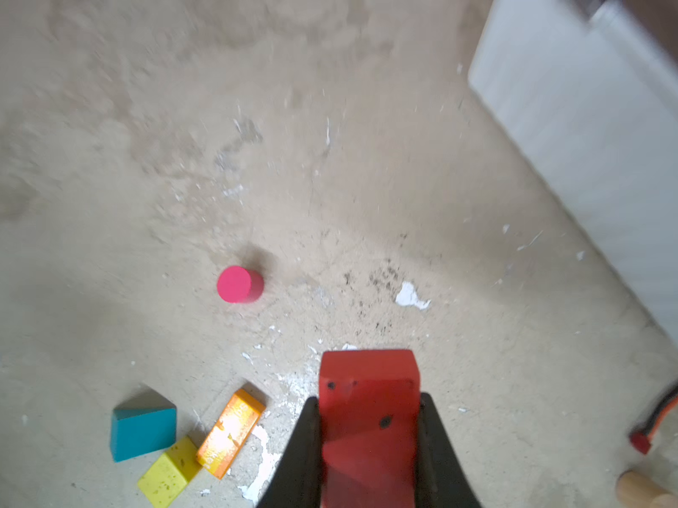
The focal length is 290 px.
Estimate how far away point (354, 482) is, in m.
0.084
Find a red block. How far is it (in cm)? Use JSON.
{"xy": [368, 382], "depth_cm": 8.2}
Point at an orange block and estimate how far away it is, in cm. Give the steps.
Position in the image: (227, 438)
Edge pixels: (215, 424), (244, 442)
Size in pixels = sqrt((244 - 215)**2 + (442 - 424)**2) = 34 px
Physical size ~ 2.8 cm
Depth = focal length * physical size / size in pixels = 290 * 2.8 / 34 = 23.9 cm
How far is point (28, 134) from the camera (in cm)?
29.8
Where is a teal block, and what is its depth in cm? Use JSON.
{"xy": [142, 429], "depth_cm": 23.4}
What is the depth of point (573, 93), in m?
0.197
